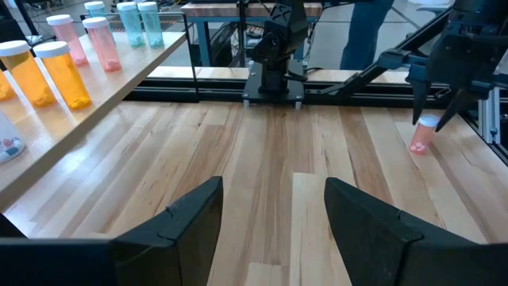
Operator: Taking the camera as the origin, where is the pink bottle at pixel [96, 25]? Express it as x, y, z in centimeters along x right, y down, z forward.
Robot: (-19.5, -14.7, 31.1)
